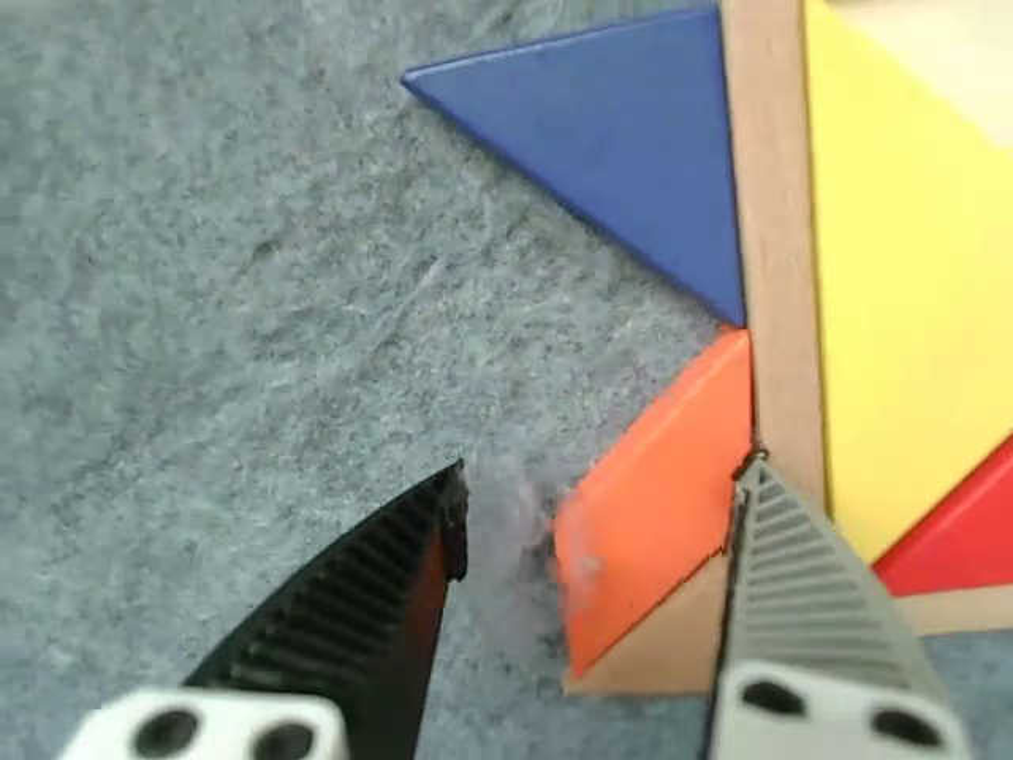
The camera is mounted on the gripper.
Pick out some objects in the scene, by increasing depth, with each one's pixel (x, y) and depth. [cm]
- yellow triangle block: [914, 187], 10.3 cm
- blue triangle block: [626, 125], 10.6 cm
- orange parallelogram block: [966, 542], 12.1 cm
- orange parallelogram block: [654, 509], 12.9 cm

